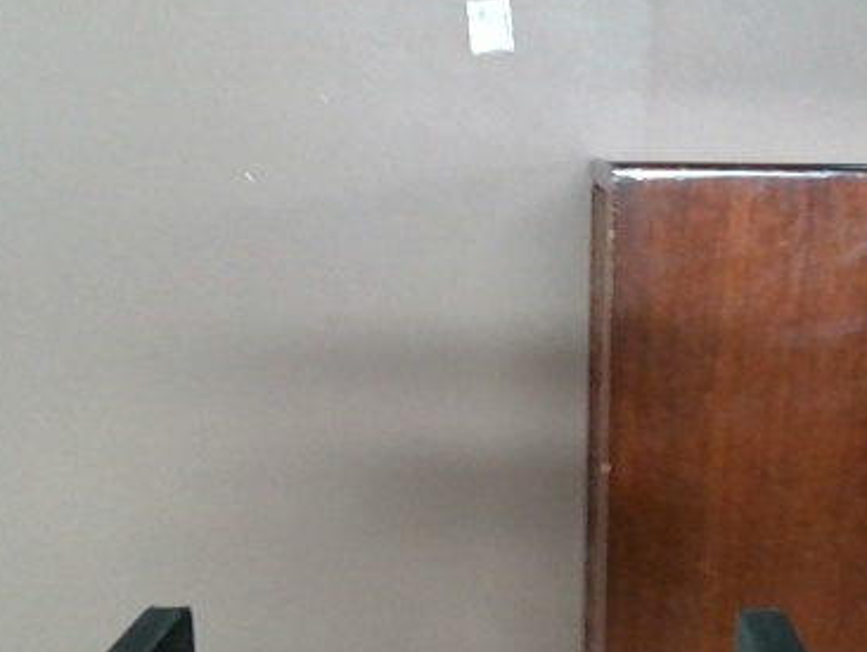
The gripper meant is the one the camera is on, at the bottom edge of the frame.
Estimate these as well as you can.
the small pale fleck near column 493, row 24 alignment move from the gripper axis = 0.2 in to the left; 7.1 in up
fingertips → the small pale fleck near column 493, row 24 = 16.6 in
